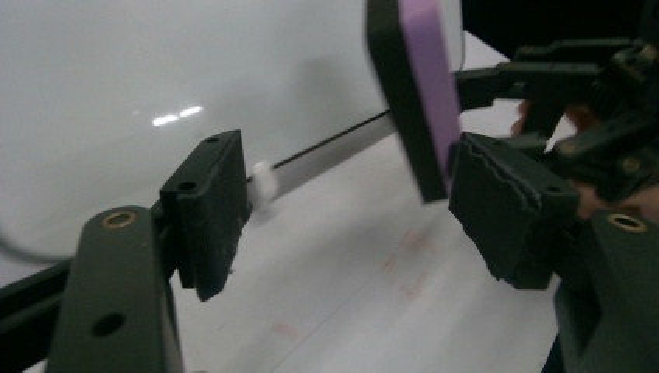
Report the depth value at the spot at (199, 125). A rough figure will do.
Looks like 17 cm.
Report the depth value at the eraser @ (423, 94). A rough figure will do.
Looks like 14 cm.
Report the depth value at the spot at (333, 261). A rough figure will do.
Looks like 21 cm.
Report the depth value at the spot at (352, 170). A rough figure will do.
Looks like 26 cm.
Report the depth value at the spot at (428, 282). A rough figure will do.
Looks like 22 cm.
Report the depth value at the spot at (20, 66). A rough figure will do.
Looks like 12 cm.
